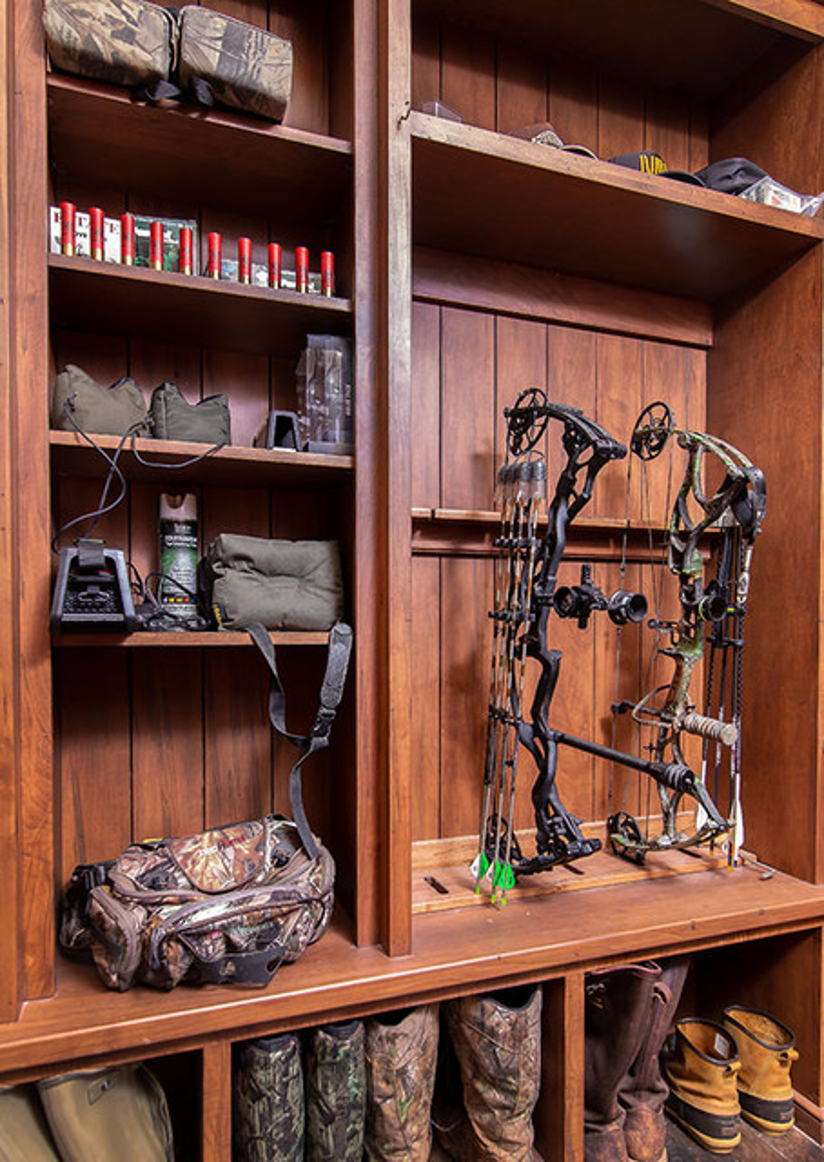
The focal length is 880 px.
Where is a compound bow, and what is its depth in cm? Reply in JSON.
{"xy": [690, 634], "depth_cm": 171.7}
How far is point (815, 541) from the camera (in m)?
1.699
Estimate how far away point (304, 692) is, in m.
1.624
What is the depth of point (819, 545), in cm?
169.5
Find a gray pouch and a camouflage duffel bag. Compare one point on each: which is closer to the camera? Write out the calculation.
Gray pouch: pixel (273, 583), depth ≈ 140.3 cm
Camouflage duffel bag: pixel (202, 906), depth ≈ 126.8 cm
Comparison: 126.8 < 140.3
Closer to the camera: camouflage duffel bag
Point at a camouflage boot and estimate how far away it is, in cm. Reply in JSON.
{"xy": [402, 1084], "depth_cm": 133.6}
